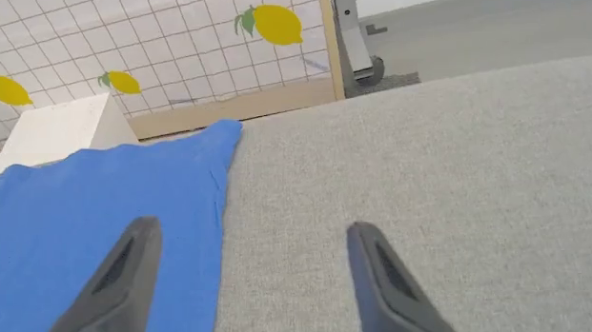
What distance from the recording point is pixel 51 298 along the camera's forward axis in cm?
33.1

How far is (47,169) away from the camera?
1.489ft

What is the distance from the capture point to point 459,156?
0.37 m

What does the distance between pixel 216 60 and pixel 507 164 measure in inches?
26.94

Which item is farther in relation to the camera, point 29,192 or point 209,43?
point 209,43

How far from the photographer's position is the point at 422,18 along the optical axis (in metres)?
1.12

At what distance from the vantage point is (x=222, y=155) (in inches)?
16.39

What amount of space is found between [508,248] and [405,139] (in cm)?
12.1

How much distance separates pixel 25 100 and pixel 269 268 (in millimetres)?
890

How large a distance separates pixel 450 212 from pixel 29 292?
315 millimetres

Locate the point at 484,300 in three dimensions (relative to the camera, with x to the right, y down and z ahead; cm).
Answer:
(10.7, 7.7, 28.1)

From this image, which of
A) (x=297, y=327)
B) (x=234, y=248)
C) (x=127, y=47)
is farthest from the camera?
(x=127, y=47)

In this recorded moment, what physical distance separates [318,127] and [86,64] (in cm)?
68.4

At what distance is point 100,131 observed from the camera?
0.90m

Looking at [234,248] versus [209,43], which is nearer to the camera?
[234,248]

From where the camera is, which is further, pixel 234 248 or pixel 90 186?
pixel 90 186

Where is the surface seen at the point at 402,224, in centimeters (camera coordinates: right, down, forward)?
(7.1, 4.0, 32.7)

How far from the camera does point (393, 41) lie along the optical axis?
1110mm

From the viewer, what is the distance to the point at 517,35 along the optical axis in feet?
3.39

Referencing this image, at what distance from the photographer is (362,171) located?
1.217 feet

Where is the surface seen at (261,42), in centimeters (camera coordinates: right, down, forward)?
(-6.6, -23.5, 90.9)

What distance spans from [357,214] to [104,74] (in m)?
0.77

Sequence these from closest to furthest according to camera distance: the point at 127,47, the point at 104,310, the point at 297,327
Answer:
the point at 104,310 → the point at 297,327 → the point at 127,47
